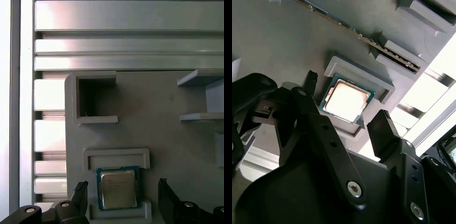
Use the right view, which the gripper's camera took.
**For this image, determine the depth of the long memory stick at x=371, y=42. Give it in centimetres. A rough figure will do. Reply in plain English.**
Looking through the camera, the long memory stick at x=371, y=42 is about 12 centimetres away.

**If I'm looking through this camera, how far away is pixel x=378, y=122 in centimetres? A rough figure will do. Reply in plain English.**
Pixel x=378, y=122 is at a depth of 15 centimetres.

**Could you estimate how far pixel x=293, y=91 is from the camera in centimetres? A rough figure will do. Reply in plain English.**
The z-distance from the camera to pixel x=293, y=91 is 11 centimetres.

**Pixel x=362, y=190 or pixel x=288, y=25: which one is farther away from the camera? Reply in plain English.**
Between pixel x=362, y=190 and pixel x=288, y=25, the more distant from the lens is pixel x=288, y=25.

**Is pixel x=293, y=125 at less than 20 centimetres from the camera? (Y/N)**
Y

